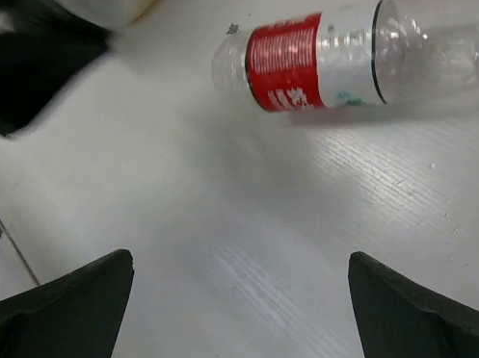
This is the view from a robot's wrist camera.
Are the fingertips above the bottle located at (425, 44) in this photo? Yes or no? No.
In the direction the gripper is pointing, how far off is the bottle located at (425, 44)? 13.1 cm or so.
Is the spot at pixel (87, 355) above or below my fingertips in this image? The spot at pixel (87, 355) appears below the fingertips in the image.
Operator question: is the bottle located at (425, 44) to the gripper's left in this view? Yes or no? No.
